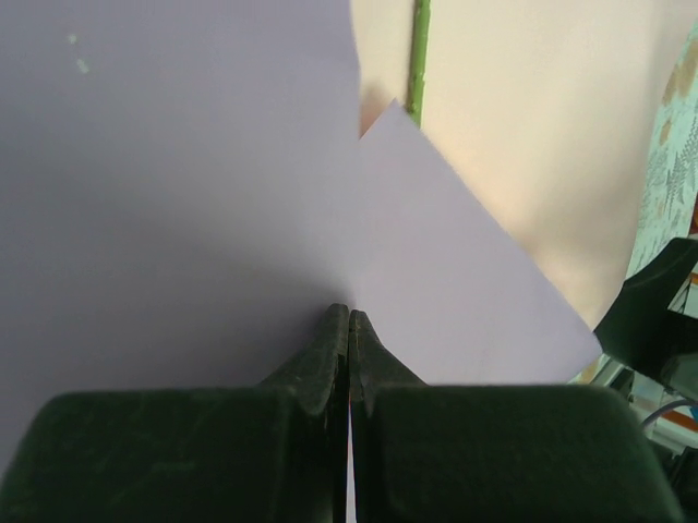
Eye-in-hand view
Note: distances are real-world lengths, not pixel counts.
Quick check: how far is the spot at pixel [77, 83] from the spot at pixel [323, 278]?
approximately 8.6 centimeters

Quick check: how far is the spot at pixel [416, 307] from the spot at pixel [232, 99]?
approximately 10.9 centimeters

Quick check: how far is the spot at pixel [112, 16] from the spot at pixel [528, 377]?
approximately 26.5 centimeters

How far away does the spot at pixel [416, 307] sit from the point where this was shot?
approximately 18.0 centimeters

